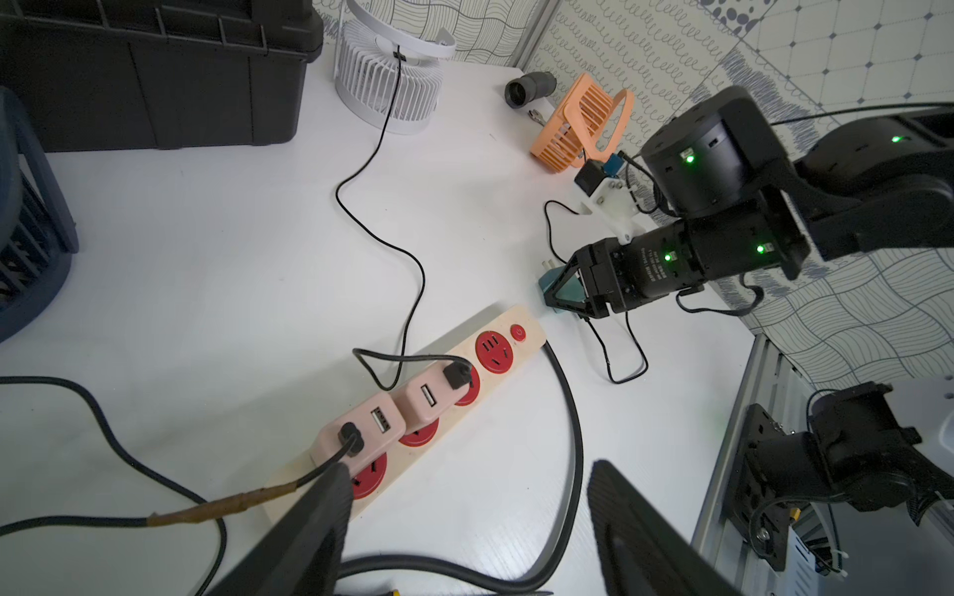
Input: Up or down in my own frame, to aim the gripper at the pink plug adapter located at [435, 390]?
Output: down
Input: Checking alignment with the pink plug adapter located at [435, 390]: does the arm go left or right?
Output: left
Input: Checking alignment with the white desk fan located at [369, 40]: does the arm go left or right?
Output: left
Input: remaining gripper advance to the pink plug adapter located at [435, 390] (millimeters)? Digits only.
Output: 85
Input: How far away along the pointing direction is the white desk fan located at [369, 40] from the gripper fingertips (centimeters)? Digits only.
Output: 38
